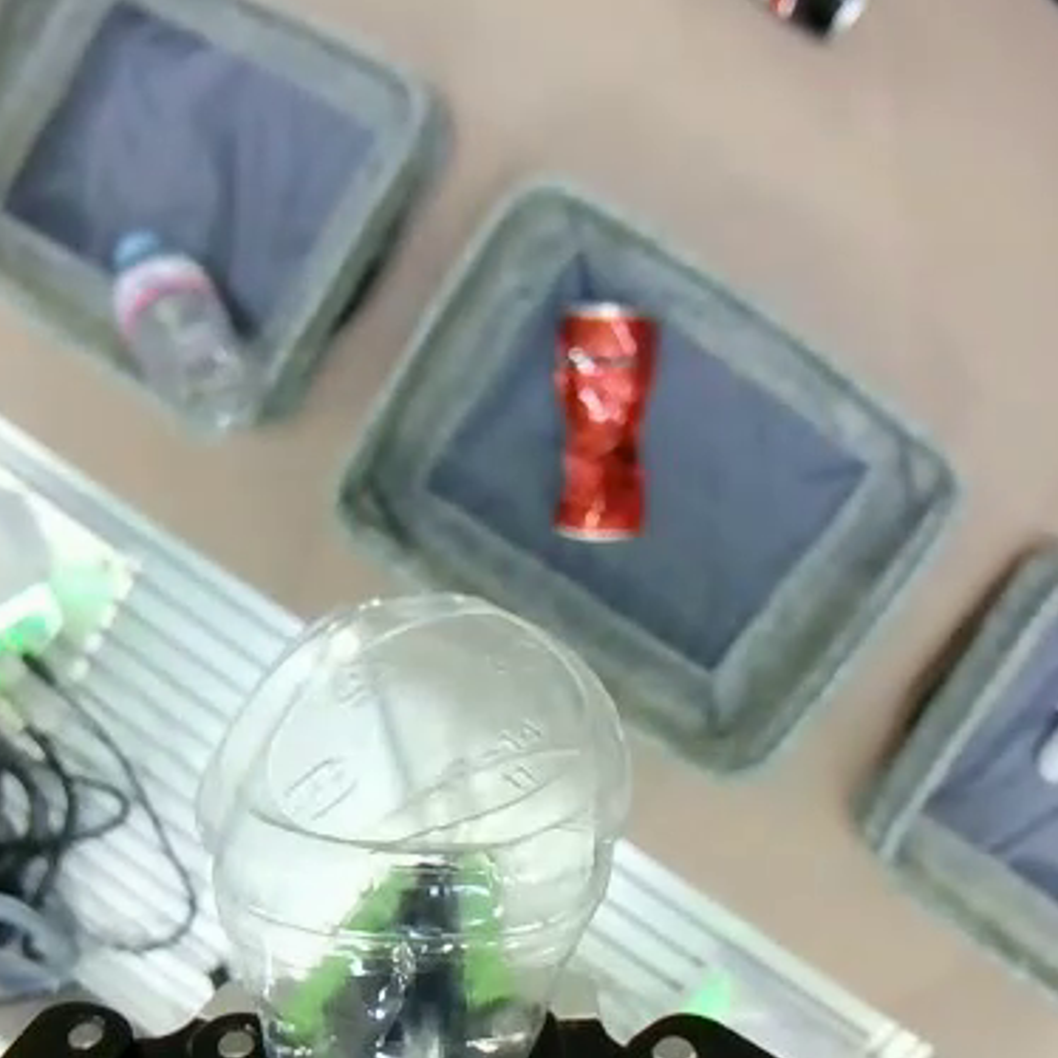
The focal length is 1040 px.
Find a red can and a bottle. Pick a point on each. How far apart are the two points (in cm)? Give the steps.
Red can: at (606, 338), depth ≈ 51.5 cm
Bottle: at (171, 315), depth ≈ 51.2 cm
Difference in the image plane ≈ 22.7 cm
Depth difference = 51.5 − 51.2 = 0.3 cm
Straight-line distance = √(difference in the image plane² + depth difference²) = √(22.7² + 0.3²) = 22.7 cm
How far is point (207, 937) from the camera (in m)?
0.915
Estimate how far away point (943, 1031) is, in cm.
64.2
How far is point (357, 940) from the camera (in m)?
0.102
